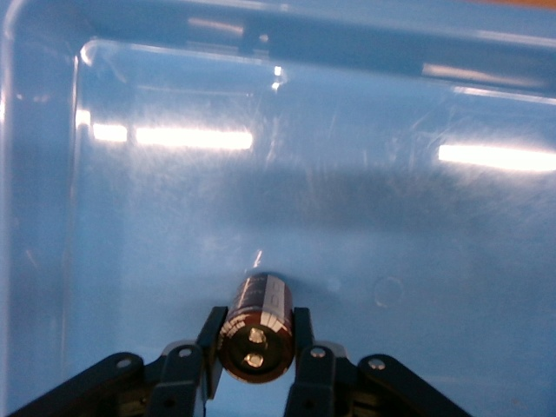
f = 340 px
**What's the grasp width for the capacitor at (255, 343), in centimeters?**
about 2.7 cm

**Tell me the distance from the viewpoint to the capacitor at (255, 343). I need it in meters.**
about 0.131 m

